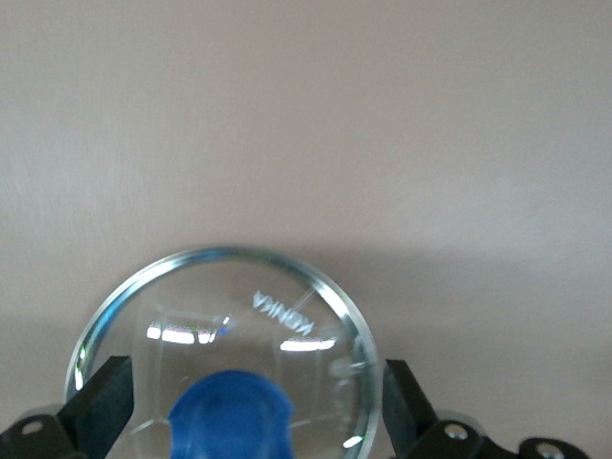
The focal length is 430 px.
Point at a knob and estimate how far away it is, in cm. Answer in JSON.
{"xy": [232, 433], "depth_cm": 18.3}
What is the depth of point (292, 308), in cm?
24.5
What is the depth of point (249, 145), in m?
0.242
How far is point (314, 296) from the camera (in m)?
0.247
